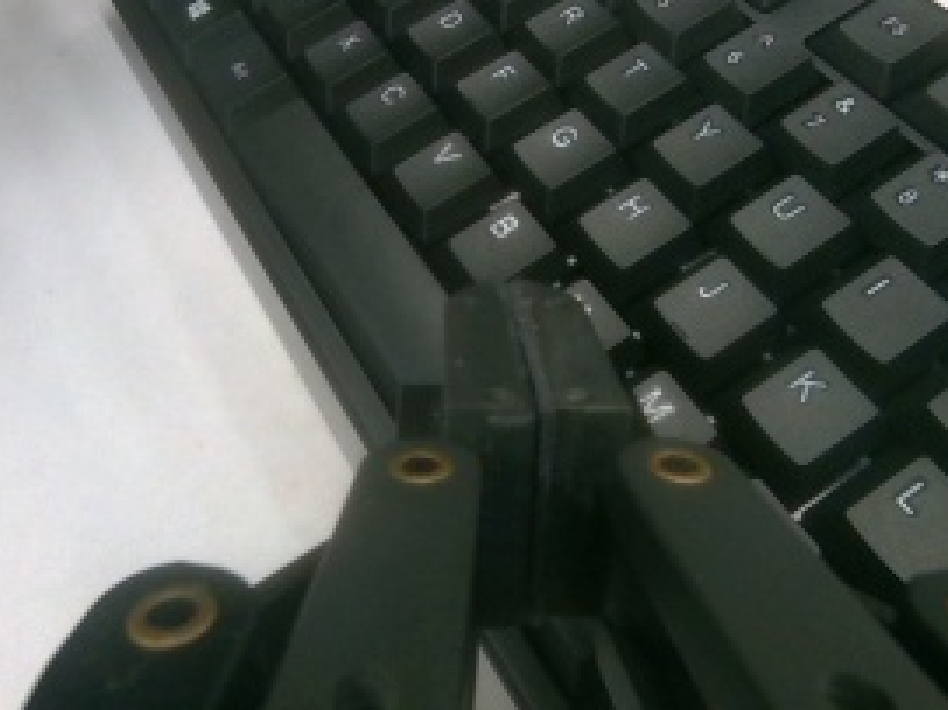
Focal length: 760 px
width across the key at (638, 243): 1.7 cm
